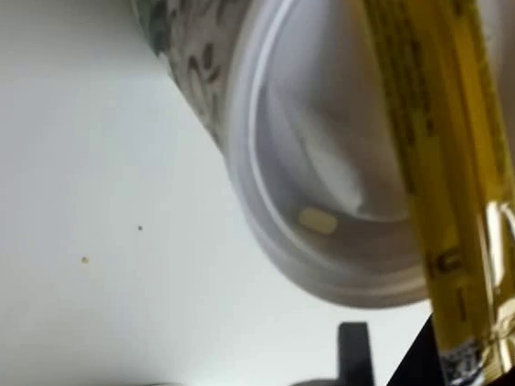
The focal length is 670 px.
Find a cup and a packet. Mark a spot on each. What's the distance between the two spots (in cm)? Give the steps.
Cup: pixel (320, 258), depth ≈ 14.3 cm
Packet: pixel (444, 145), depth ≈ 13.9 cm
Gap in the image plane ≈ 3.5 cm
Depth gap = 14.3 - 13.9 = 0.4 cm
Straight-line distance = √(gap in the image plane² + depth gap²) = √(3.5² + 0.4²) = 3.5 cm
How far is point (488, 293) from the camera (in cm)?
15.0
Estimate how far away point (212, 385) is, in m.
0.307
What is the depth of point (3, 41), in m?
0.196
